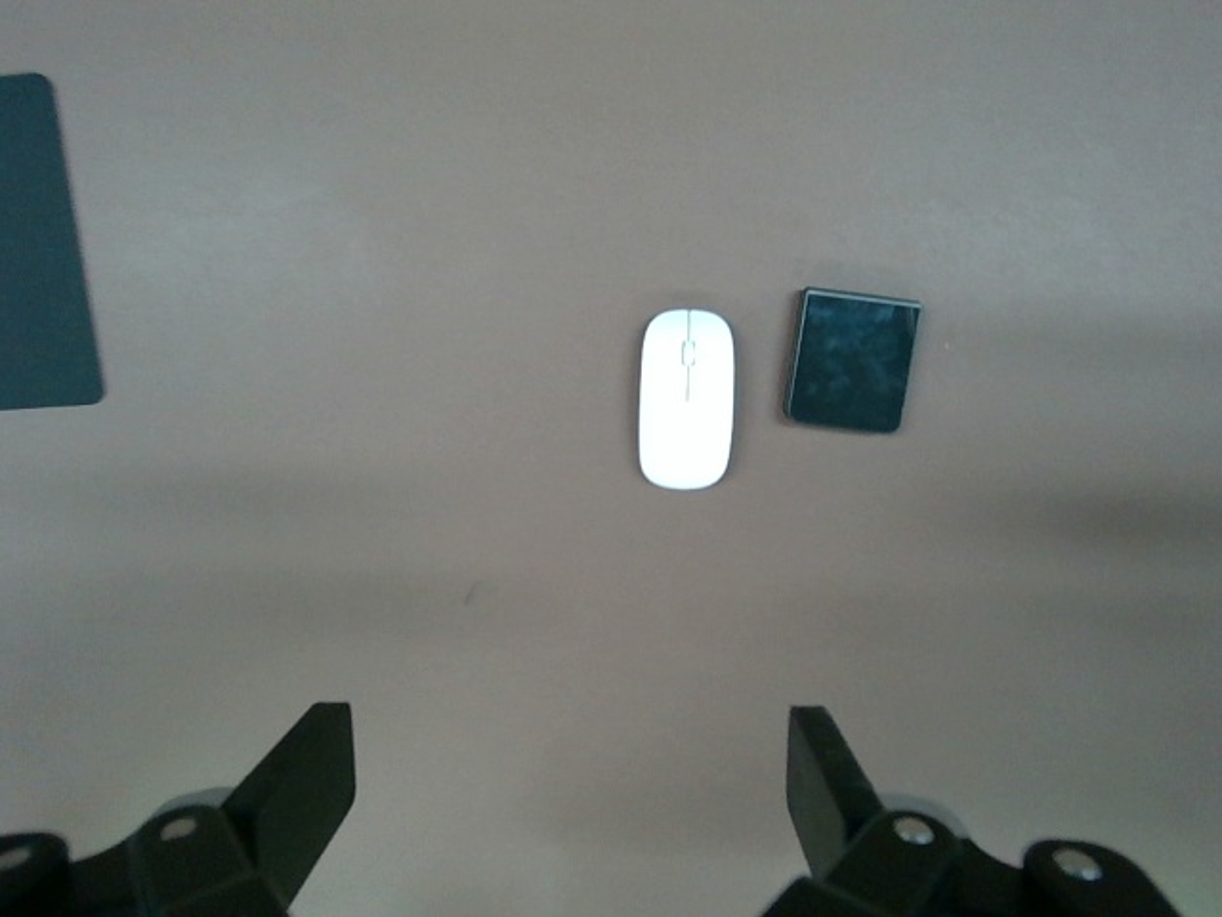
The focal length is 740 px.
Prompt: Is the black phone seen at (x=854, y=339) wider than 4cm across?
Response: Yep

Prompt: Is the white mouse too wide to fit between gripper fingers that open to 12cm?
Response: Nope

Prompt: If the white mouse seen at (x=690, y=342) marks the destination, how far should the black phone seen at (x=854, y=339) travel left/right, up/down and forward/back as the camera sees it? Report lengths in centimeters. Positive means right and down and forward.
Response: [-10.2, 0.3, -0.5]

